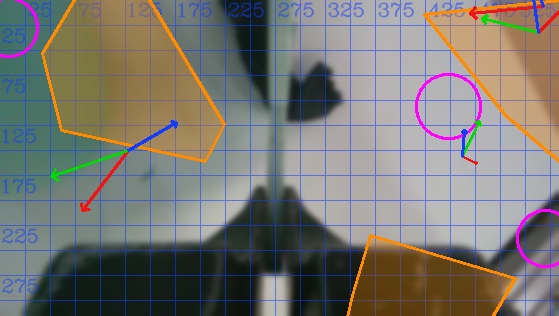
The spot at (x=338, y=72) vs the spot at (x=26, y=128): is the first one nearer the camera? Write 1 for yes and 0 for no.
0

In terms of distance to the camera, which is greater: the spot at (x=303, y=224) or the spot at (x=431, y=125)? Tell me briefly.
The farther one is the spot at (x=431, y=125).

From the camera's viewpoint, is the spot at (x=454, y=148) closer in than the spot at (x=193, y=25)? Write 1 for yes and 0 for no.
0

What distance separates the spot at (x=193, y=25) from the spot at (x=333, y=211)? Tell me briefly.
They're about 17.7 centimetres apart.

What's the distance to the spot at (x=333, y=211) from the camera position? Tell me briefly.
Maybe 23.0 centimetres.

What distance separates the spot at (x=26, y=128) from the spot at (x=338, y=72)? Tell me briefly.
22.1 centimetres

